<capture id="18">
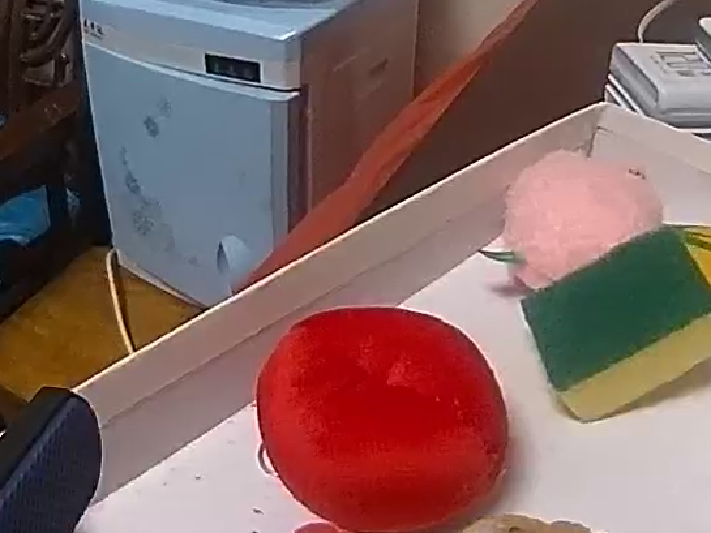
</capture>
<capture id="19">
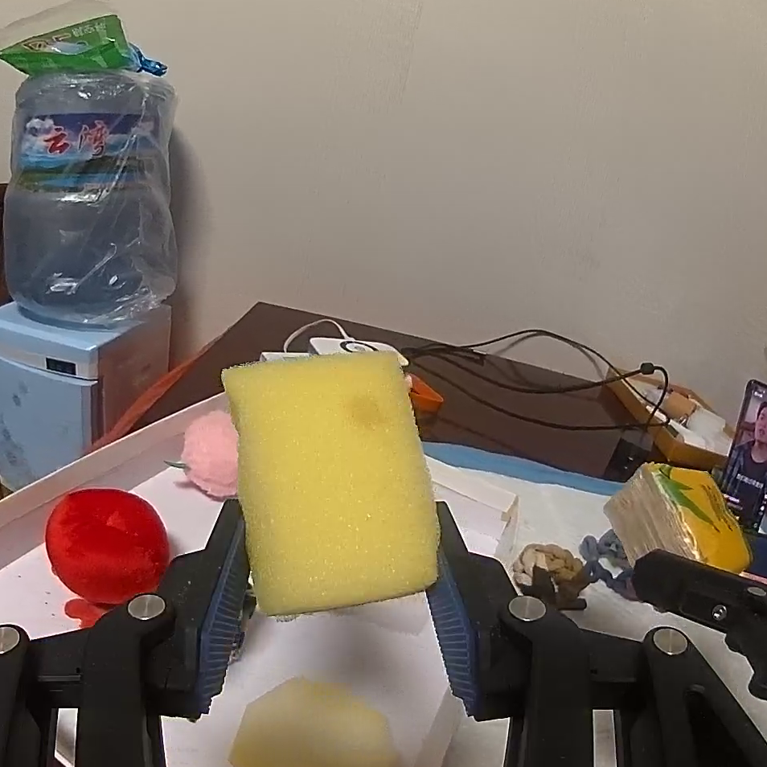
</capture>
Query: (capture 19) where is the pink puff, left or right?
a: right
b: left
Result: b: left
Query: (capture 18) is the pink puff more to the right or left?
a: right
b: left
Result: a: right
